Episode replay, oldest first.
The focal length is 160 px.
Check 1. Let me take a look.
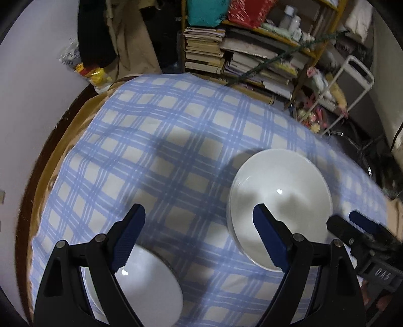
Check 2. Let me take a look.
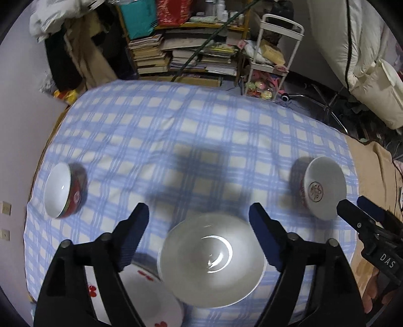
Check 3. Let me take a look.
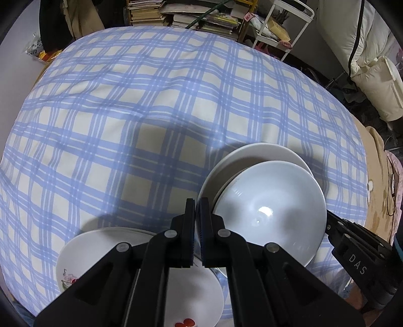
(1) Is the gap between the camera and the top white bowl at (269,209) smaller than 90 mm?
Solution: No
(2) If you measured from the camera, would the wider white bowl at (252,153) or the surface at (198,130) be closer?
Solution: wider white bowl at (252,153)
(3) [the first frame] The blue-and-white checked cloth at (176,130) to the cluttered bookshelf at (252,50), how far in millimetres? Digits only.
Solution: 716
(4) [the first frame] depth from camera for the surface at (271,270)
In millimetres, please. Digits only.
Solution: 108
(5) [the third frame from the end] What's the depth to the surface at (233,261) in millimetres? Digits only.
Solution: 161
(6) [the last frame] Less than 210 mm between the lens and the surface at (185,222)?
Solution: Yes
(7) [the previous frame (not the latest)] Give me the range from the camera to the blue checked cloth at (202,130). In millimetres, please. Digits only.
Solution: 296
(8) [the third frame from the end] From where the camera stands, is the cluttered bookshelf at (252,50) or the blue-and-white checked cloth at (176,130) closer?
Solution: blue-and-white checked cloth
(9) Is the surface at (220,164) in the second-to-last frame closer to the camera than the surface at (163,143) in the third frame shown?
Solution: No
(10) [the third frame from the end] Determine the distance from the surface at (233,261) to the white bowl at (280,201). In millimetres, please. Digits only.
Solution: 100
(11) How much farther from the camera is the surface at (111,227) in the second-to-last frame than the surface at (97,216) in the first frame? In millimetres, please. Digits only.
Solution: 57
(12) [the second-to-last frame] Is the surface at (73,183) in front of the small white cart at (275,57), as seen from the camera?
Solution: Yes
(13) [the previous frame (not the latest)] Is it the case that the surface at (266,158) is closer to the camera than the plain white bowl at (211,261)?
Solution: No
